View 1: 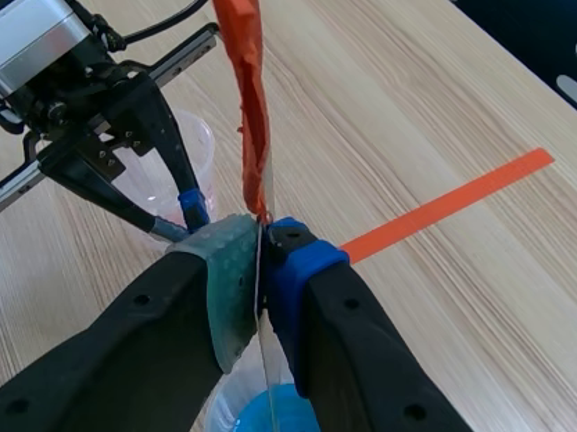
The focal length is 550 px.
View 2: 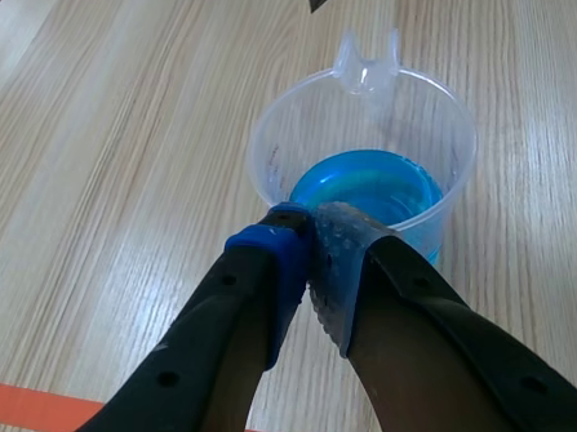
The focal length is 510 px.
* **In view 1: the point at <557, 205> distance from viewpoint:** 454 mm.
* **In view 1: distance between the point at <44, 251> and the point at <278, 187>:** 203 mm.
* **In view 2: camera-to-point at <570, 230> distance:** 267 mm.
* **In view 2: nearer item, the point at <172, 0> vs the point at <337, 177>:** The point at <337, 177>.
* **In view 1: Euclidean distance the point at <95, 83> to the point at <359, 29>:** 383 mm.
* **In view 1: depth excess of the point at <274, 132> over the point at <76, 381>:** 449 mm.
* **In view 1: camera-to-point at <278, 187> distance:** 483 mm.
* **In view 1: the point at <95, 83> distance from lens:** 280 mm.
